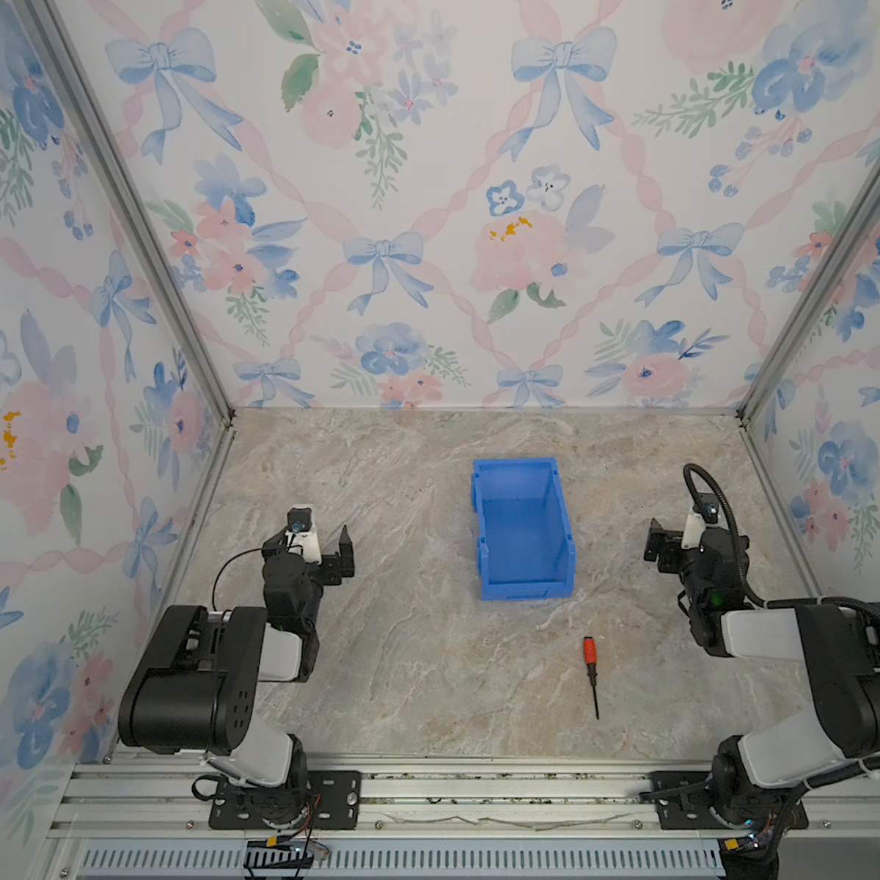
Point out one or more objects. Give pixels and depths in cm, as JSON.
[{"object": "blue plastic bin", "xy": [524, 540], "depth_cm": 101.4}]
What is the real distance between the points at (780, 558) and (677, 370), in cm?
43.1
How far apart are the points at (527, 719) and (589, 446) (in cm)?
57.5
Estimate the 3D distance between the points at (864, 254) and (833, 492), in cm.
41.0
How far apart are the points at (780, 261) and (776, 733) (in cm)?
80.4
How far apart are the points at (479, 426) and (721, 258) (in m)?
0.557
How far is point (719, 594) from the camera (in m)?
0.739
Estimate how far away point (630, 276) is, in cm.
101.1
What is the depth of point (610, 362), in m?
1.163
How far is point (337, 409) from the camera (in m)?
1.233
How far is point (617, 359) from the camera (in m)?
1.160
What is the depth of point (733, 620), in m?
0.683
